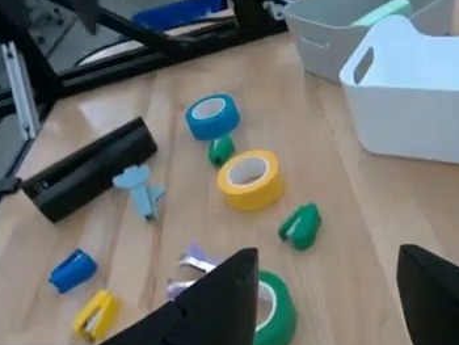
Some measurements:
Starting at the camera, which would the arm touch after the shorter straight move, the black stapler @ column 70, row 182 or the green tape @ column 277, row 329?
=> The green tape.
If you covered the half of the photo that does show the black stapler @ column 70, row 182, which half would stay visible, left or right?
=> Right.
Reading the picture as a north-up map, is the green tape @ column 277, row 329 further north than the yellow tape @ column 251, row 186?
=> No.
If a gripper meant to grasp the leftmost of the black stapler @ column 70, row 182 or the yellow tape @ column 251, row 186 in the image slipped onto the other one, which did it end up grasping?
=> The yellow tape.
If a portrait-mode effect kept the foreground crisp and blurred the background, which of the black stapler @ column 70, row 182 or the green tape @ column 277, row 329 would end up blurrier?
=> The black stapler.
